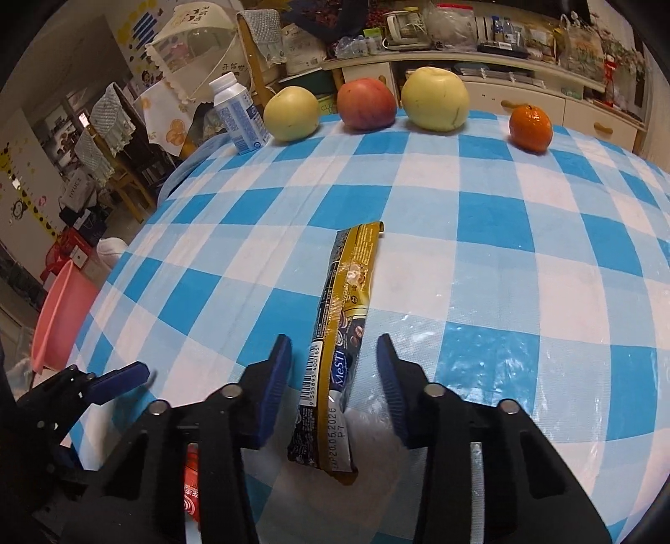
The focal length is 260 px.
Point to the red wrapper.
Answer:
(191,485)

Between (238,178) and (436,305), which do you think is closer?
(436,305)

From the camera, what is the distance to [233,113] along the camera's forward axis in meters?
0.295

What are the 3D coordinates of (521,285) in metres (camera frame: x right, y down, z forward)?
(0.107, 0.005, 0.122)

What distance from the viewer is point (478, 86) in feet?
2.581

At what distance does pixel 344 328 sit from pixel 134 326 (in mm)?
219

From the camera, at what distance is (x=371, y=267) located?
150 millimetres

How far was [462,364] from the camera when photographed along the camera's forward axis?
11.0 cm

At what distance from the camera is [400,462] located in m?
0.092

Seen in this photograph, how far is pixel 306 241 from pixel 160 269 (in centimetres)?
17.7

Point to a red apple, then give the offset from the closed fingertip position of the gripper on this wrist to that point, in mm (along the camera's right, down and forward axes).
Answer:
(366, 104), offset (33, -234, 118)

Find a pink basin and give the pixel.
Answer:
(58, 309)

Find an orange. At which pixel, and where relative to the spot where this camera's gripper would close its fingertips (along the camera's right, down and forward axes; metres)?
(529, 127), offset (0.191, -0.185, 0.040)

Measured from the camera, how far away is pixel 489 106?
0.837 m

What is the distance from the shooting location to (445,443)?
0.172 ft

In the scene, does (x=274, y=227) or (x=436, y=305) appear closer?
(x=436, y=305)

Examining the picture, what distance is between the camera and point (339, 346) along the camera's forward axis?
11.8 centimetres

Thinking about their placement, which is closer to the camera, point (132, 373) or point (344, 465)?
point (344, 465)

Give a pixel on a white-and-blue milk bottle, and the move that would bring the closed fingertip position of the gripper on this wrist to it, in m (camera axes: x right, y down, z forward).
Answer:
(240,114), offset (-0.140, -0.271, 0.171)

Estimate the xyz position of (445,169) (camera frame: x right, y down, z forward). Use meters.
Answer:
(0.096, -0.095, 0.199)

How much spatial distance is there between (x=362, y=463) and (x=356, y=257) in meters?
0.111

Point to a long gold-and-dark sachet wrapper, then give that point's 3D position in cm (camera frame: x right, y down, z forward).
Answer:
(341,347), at (0.2, 3.3, 11.9)

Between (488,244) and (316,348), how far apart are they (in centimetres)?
12.2
